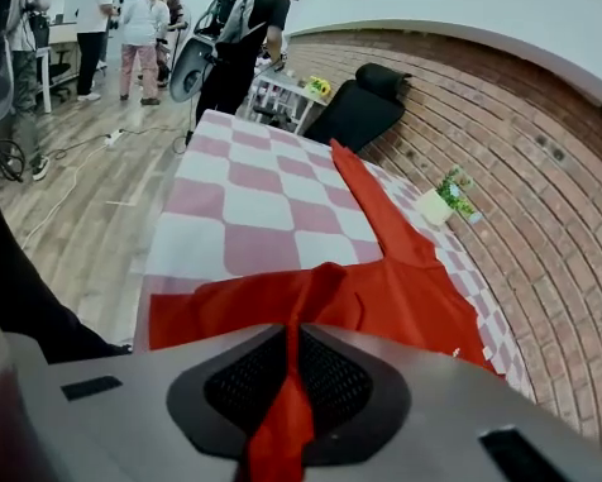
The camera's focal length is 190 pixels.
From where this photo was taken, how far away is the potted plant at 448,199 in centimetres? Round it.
46

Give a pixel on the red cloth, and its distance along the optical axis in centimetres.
404,291, 25 centimeters

